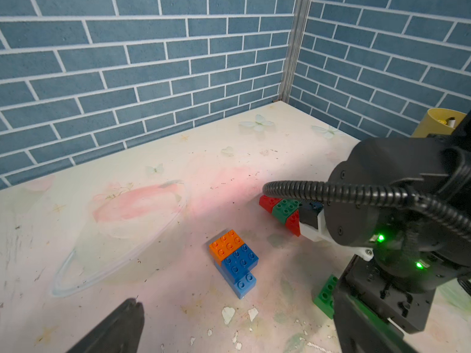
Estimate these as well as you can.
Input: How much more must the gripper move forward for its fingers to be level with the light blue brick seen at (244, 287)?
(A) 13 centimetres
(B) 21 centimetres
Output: (A)
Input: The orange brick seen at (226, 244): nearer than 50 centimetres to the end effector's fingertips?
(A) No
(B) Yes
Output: (B)
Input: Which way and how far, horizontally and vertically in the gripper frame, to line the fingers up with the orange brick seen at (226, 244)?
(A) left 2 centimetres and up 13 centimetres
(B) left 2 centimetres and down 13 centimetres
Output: (B)
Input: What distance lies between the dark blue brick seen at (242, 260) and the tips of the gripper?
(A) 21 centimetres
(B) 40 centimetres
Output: (A)
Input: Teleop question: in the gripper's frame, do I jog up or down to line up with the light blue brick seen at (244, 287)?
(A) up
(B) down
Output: (B)
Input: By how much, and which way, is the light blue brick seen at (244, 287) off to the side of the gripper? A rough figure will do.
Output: Right 1 centimetre
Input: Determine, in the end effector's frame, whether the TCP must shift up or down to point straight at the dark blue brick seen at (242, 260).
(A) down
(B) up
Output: (A)
